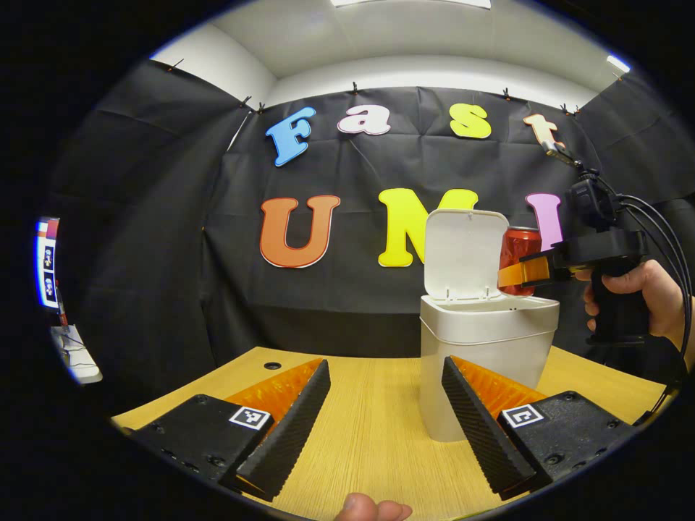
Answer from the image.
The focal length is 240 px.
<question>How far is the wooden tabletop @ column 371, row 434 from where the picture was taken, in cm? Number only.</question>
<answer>29.3</answer>
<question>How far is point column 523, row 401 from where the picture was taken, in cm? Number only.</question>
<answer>6.4</answer>
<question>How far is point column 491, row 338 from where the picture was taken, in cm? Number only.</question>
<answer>21.2</answer>
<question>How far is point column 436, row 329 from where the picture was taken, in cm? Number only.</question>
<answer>26.0</answer>
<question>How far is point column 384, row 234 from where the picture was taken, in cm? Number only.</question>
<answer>71.0</answer>
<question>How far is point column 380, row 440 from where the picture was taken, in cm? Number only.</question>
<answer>27.4</answer>
